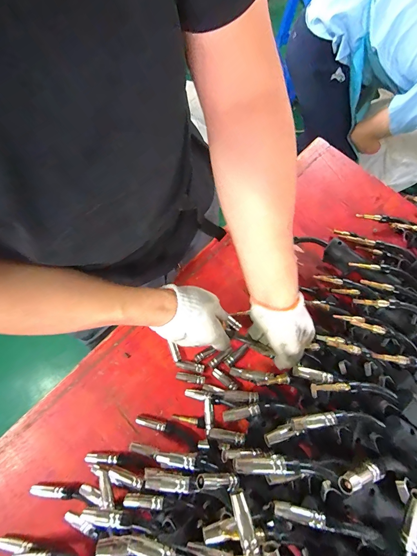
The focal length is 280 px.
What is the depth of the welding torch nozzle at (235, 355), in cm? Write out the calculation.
Opposite edges: (226, 365), (247, 345)
True span: about 5.5 cm
Span in the image = sqrt((247 - 226)^2 + (365 - 345)^2) = 29 px
Distance = focal length * true span / span in the image = 280 * 5.5 / 29 = 53.1 cm
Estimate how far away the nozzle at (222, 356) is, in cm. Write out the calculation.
Opposite edges: (209, 367), (232, 347)
True span: about 5.6 cm
Span in the image = sqrt((232 - 209)^2 + (367 - 347)^2) = 30 px
Distance = focal length * true span / span in the image = 280 * 5.6 / 30 = 52.3 cm
